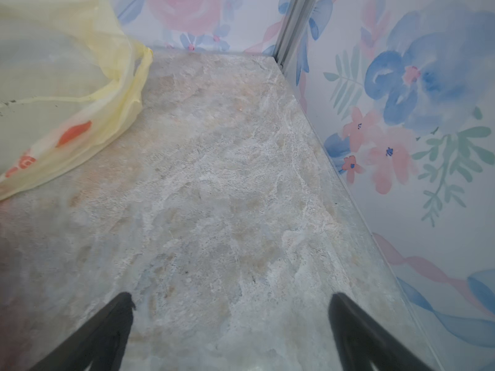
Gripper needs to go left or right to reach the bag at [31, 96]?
From what I can see, left.
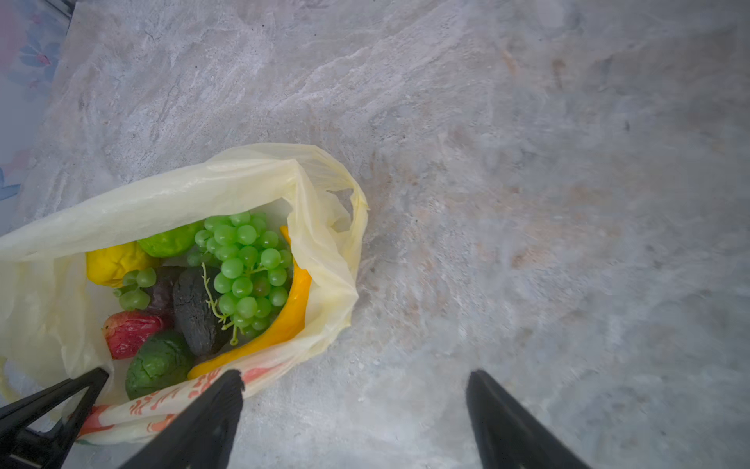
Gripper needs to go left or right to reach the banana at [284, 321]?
From what I can see, left.
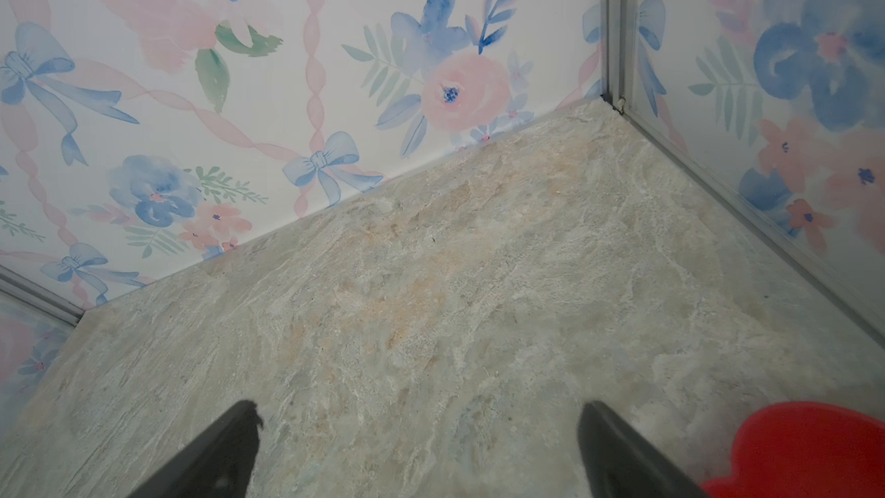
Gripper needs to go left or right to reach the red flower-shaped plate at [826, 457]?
From what I can see, right.
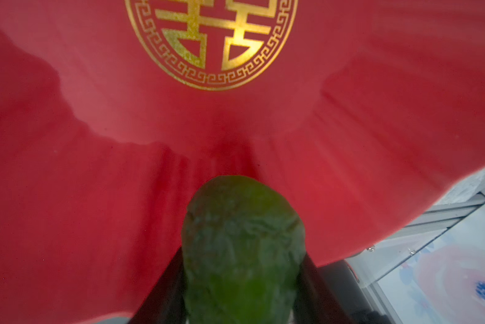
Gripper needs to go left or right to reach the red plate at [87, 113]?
From what I can see, left.
